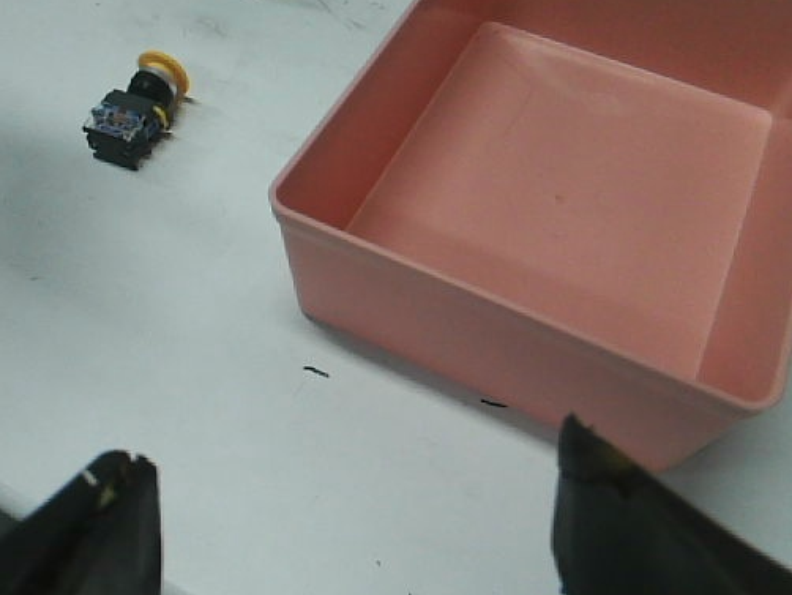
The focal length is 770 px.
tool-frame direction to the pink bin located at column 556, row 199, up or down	down
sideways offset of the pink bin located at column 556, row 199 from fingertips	right by 13.4 centimetres
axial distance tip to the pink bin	38.8 centimetres
